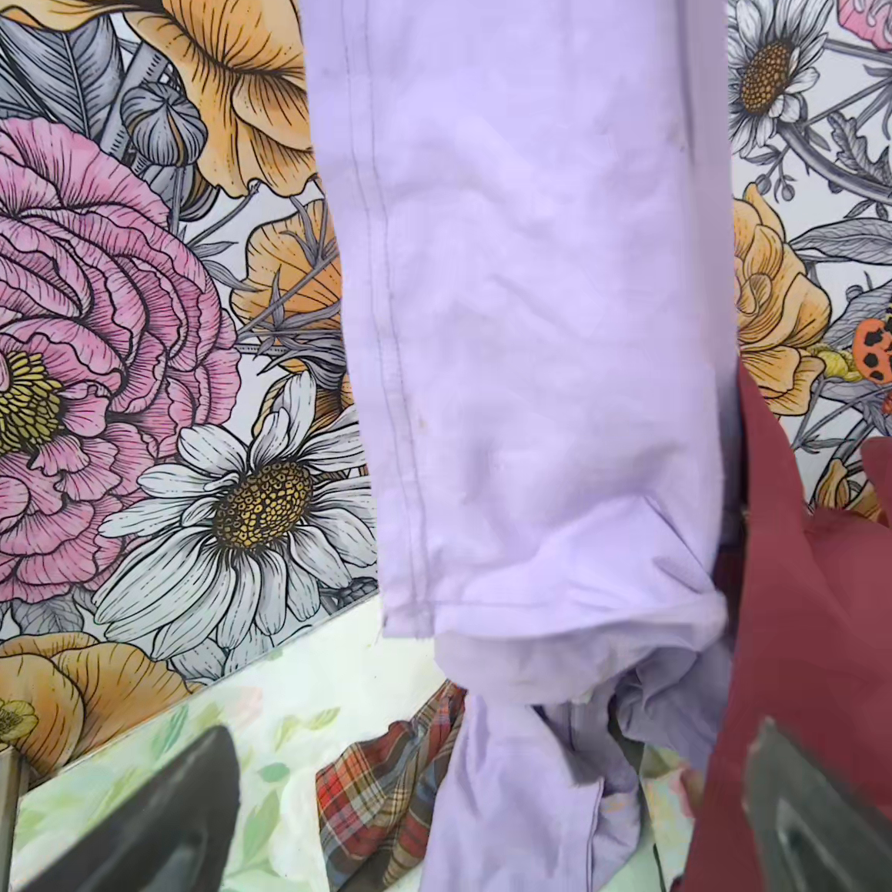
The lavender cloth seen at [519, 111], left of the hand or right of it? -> right
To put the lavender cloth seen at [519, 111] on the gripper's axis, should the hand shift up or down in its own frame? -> up
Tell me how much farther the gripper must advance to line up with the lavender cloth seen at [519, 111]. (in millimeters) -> about 115 mm
